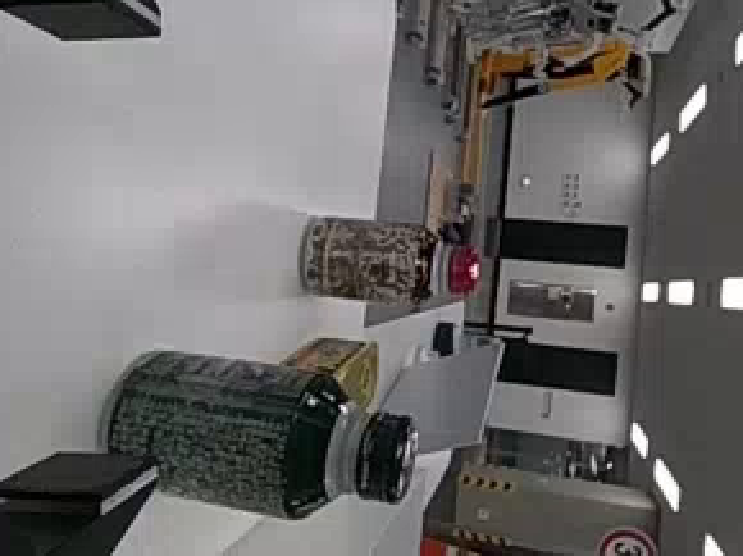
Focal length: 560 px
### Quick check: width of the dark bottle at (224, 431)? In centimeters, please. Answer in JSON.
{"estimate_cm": 6.2}

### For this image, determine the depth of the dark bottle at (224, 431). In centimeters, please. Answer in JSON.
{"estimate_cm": 23.2}

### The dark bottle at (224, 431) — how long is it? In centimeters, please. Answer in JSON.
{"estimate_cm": 13.8}

